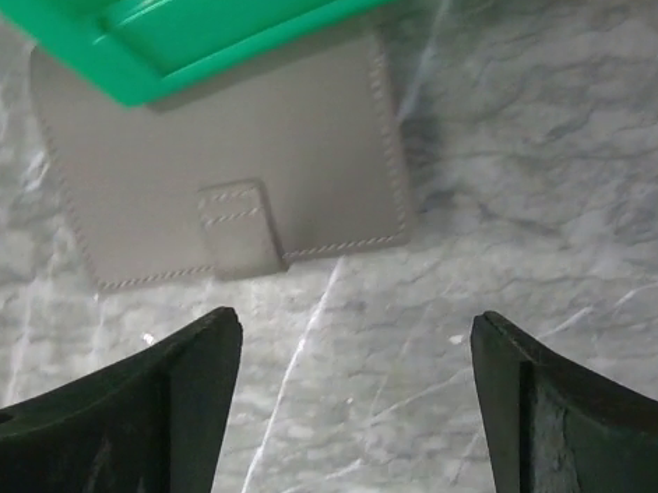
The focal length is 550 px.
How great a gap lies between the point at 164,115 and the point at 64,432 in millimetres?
107

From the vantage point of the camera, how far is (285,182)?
0.525ft

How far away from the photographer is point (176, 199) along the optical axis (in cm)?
16.8

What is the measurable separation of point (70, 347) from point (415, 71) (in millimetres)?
169

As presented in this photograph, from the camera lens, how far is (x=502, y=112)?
16.5 centimetres

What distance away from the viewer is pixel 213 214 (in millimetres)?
167

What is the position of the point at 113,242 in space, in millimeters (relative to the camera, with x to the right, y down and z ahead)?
(-66, -1, 176)

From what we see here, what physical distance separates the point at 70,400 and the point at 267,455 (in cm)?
14.6

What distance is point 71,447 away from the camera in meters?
0.072

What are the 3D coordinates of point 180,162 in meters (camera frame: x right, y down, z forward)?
(-0.043, -0.024, 0.164)

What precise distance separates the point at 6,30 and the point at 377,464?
20.2 cm

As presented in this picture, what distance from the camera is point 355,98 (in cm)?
15.0

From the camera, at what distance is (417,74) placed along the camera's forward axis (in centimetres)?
16.6

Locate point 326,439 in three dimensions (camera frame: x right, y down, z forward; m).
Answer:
(-0.001, 0.076, 0.217)

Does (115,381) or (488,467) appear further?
(488,467)

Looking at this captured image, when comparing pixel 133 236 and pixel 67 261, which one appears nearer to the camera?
pixel 133 236

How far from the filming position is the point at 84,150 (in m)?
0.169

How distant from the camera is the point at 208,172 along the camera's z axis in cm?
16.3

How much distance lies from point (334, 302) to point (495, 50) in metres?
0.098

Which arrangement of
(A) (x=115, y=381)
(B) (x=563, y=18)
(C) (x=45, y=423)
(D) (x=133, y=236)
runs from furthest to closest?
(D) (x=133, y=236) → (B) (x=563, y=18) → (A) (x=115, y=381) → (C) (x=45, y=423)

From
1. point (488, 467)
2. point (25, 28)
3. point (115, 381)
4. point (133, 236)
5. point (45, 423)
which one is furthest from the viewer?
point (488, 467)

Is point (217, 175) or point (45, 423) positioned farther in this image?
point (217, 175)

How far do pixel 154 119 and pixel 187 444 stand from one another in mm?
94
